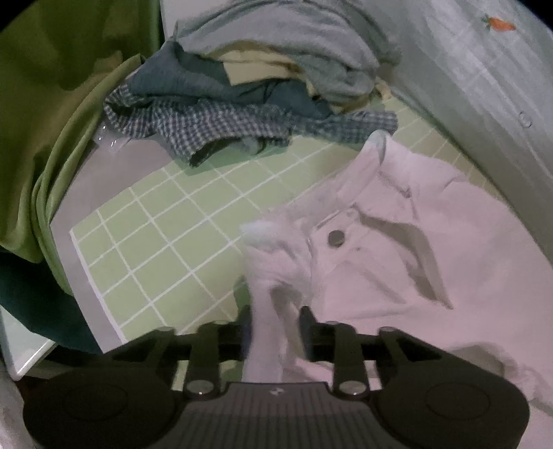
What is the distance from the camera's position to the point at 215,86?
0.873ft

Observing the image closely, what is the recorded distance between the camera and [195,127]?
10.90 inches

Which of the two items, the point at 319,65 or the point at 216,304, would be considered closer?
the point at 216,304

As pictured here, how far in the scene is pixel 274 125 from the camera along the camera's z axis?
0.29m

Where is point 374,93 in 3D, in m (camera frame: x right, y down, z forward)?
(0.201, -0.320, 0.435)

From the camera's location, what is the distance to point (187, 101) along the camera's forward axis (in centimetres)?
30.6

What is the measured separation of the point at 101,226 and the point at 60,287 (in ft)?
0.91

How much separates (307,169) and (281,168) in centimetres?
3.2

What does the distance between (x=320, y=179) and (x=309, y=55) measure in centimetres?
16.0

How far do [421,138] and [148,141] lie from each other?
1.526 ft

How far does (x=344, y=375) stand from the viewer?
63 millimetres

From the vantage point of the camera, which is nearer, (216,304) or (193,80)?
(216,304)

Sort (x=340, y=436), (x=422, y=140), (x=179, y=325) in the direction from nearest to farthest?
(x=340, y=436)
(x=179, y=325)
(x=422, y=140)

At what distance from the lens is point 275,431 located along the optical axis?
44 millimetres

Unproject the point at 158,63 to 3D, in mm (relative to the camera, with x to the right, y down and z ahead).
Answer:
(-158, -244, 247)

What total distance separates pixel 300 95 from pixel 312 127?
5.0 cm

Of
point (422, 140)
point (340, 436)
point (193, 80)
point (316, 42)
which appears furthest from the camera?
point (422, 140)

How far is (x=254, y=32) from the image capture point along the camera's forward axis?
0.21m

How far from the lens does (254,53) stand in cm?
24.5

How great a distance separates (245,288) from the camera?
220 millimetres

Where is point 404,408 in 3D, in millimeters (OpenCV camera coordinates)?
(30, 38, 46)

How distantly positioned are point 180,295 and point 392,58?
1.509 feet

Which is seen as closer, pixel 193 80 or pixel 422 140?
pixel 193 80
